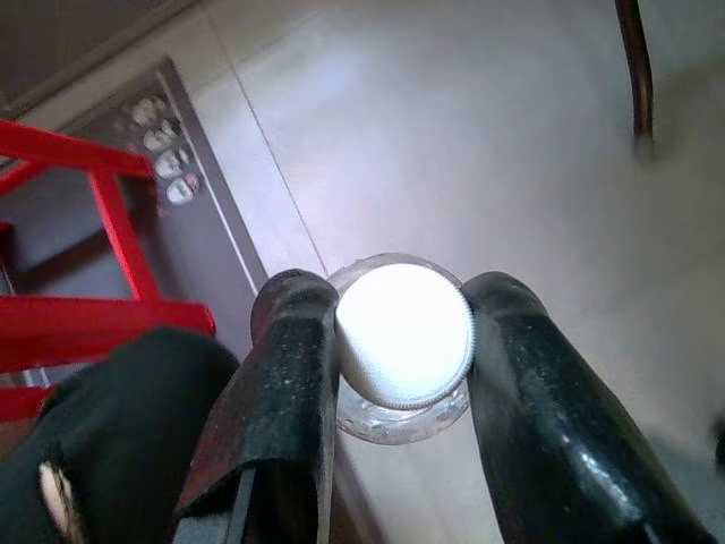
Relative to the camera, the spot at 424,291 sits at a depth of 8.7 cm.
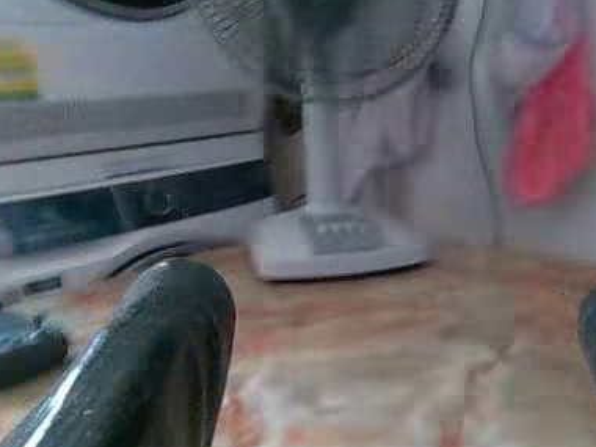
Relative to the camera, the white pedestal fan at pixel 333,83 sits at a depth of 87.1 cm.
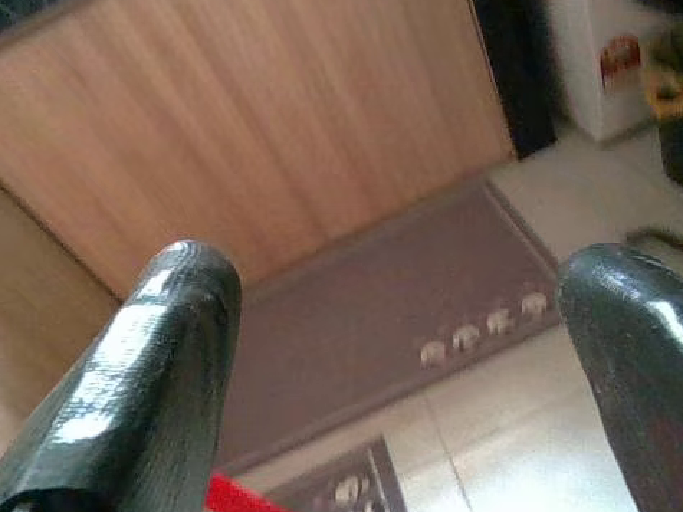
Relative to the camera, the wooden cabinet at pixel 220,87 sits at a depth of 112.9 cm.
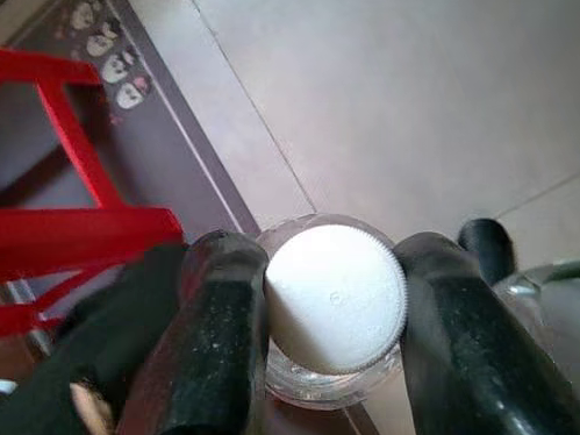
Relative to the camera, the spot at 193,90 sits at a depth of 74.0 cm.
